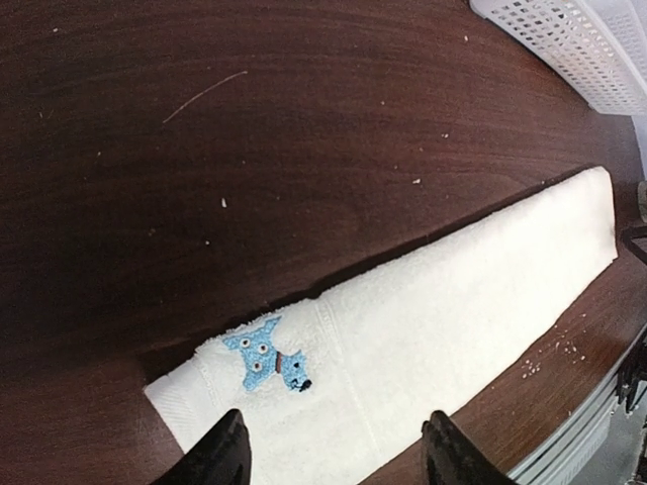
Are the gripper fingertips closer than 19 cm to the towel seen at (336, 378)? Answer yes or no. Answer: Yes
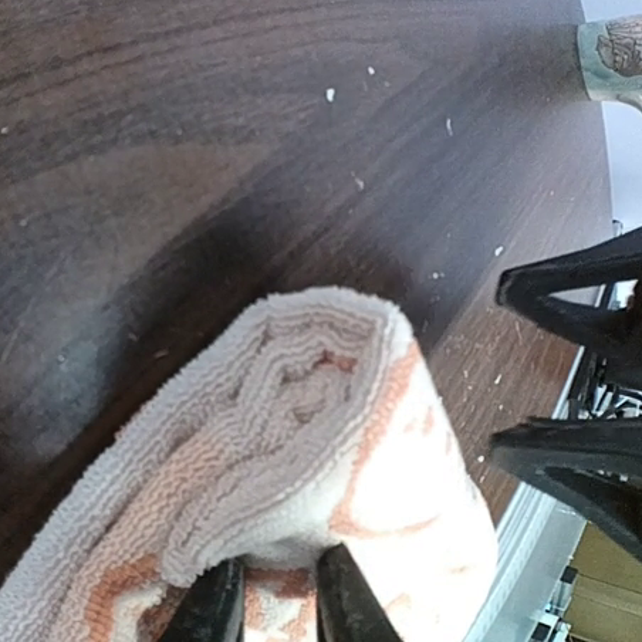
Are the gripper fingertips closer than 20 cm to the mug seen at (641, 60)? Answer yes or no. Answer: No
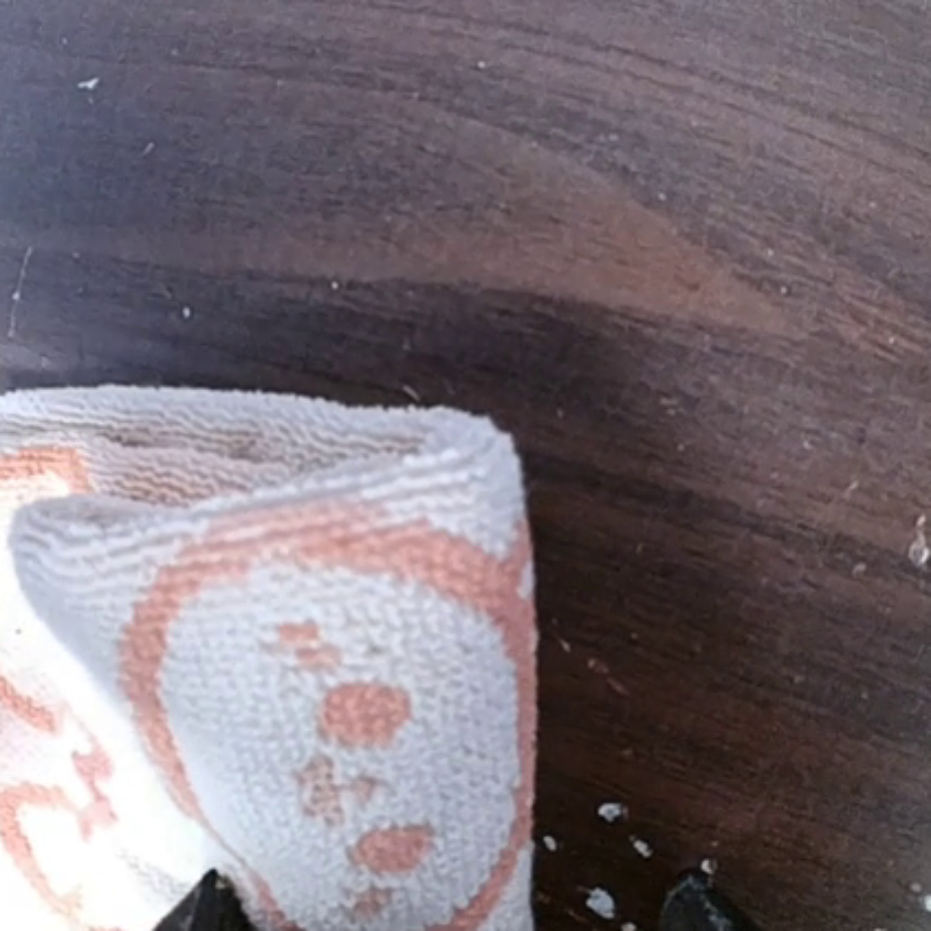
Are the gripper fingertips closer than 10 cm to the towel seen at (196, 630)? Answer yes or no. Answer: Yes
